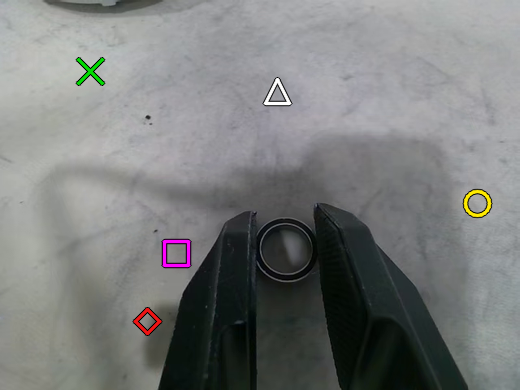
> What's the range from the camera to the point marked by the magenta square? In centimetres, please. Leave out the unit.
9.7
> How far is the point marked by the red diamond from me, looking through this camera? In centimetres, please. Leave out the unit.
8.9
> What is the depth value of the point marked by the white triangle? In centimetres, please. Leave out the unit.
12.5
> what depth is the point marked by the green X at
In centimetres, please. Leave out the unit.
12.9
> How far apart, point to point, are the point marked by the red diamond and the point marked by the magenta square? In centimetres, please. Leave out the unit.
2.0
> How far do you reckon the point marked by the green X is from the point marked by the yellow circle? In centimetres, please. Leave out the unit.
15.2
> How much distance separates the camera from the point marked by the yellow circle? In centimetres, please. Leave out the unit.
10.4
